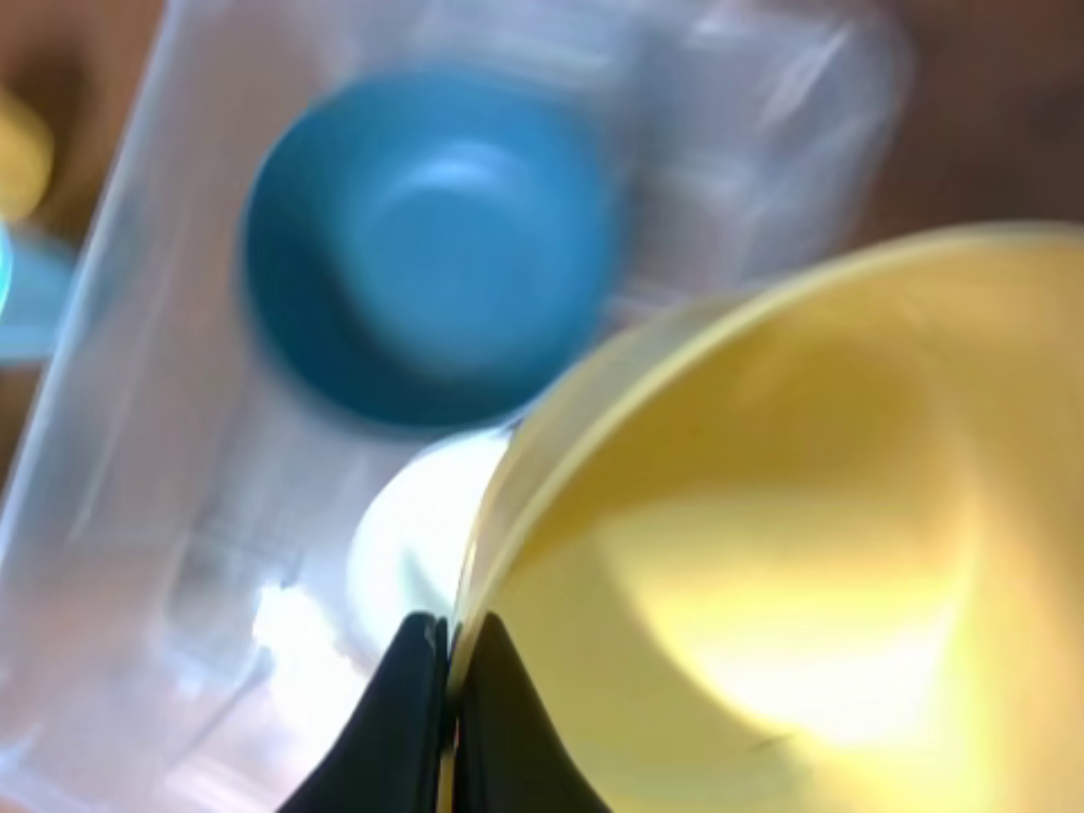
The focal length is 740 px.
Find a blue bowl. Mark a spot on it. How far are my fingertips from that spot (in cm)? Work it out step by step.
Where the fingertips would meet: at (443, 672), depth ≈ 9.5 cm
Blue bowl: at (430, 235), depth ≈ 37.1 cm
Ahead = object depth − fingertip depth = 37.1 − 9.5 = 27.6 cm
Right of the fingertips ≈ -0.7 cm
Down from the fingertips ≈ -12.0 cm
Straight-line distance = √(ahead² + right² + down²) = √(27.6² + (-0.7)² + (-12.0)²) = 30.1 cm
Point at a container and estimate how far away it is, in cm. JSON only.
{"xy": [168, 653], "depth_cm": 44.0}
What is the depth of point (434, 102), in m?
0.318
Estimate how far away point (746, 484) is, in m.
0.141
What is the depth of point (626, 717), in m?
0.135
